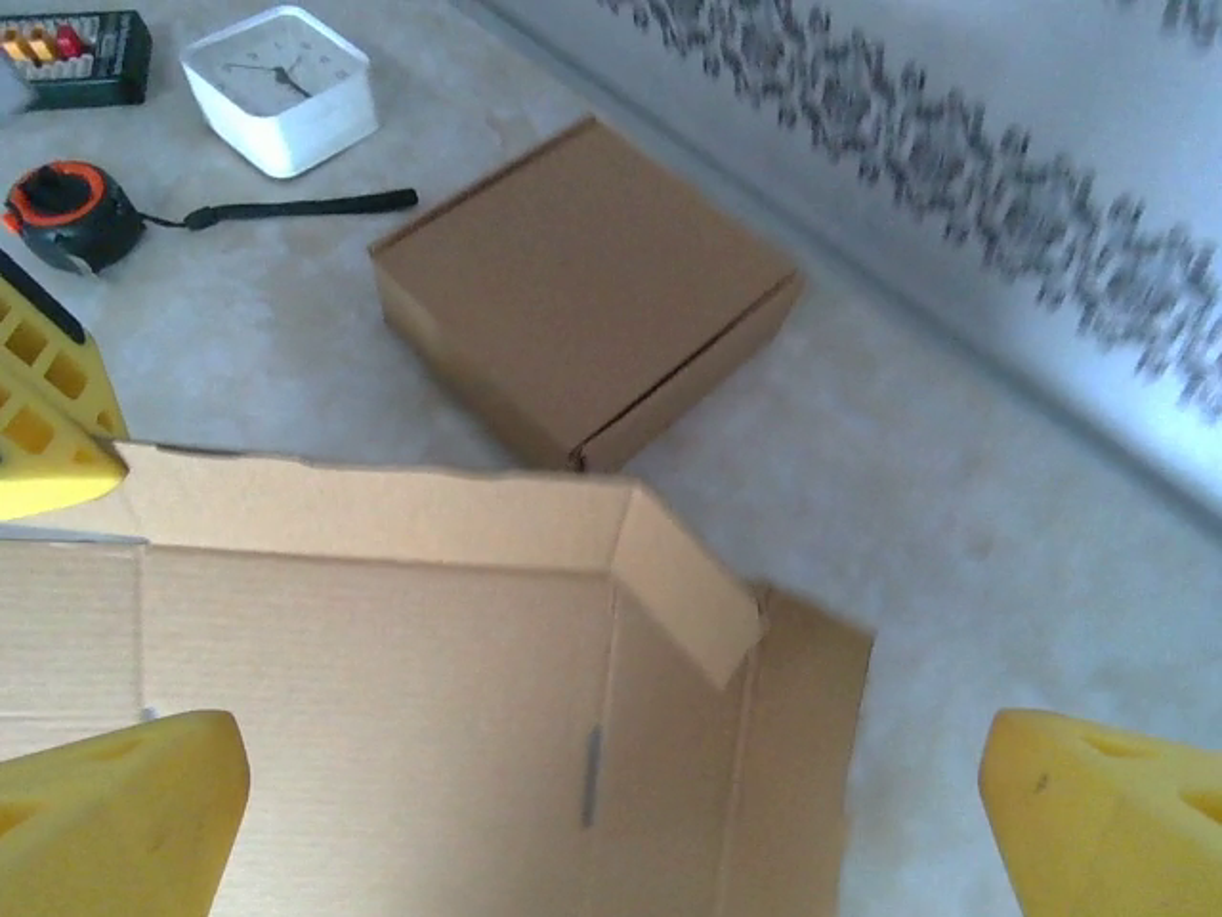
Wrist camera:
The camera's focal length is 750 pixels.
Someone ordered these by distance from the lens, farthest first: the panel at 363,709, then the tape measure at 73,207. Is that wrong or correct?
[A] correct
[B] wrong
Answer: B
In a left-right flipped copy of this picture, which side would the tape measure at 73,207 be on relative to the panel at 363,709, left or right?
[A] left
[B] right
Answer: B
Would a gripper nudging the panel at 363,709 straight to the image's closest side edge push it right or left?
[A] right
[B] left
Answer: B
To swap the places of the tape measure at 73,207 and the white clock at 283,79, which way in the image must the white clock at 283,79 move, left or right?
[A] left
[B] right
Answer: A
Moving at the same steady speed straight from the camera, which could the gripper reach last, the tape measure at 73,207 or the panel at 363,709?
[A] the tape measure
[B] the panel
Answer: A
